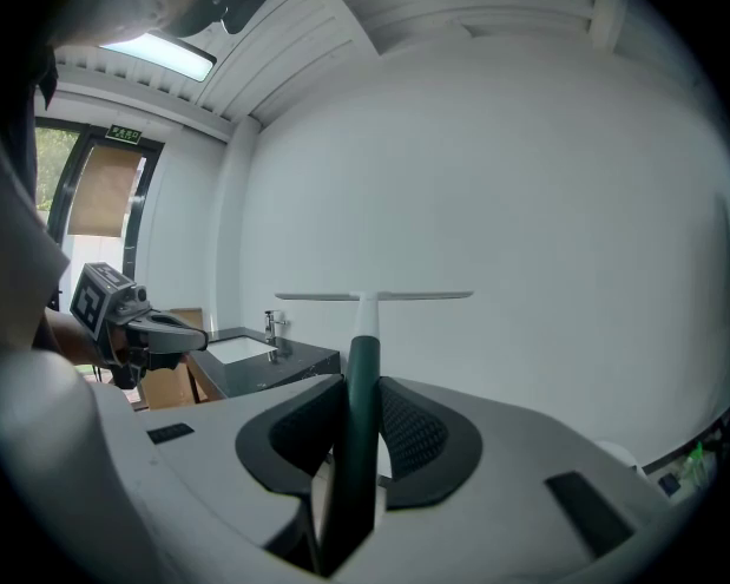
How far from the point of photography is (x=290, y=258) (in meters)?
0.939

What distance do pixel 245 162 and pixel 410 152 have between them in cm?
145.8

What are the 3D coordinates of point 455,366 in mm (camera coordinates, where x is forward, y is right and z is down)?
(568, 322, 266)

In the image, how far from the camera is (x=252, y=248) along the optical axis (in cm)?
113.6

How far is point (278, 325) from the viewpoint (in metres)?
1.016

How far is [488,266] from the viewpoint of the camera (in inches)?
20.20

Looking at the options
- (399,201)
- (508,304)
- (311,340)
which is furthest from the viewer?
(311,340)

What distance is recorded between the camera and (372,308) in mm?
142

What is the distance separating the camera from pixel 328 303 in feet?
2.718

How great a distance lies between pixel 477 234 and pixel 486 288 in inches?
7.33

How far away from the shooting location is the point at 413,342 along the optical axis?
64.0 centimetres

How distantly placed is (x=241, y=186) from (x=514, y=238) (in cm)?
182.5

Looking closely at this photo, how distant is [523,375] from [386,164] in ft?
3.185

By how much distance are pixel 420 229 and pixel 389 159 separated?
0.355 m

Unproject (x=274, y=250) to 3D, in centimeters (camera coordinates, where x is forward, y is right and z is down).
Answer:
(101.4, -56.0, -25.2)

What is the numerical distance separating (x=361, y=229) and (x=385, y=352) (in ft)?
1.699

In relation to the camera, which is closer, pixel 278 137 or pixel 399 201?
pixel 399 201

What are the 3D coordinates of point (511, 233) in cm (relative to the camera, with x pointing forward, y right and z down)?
(47.2, 48.4, -19.3)

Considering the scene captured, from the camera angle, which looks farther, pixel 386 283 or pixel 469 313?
pixel 386 283

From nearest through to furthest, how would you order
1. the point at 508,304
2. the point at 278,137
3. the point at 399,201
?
the point at 508,304 → the point at 399,201 → the point at 278,137

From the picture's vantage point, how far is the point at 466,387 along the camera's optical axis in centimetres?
54.8

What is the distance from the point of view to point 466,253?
0.546 m

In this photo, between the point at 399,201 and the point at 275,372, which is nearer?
the point at 275,372
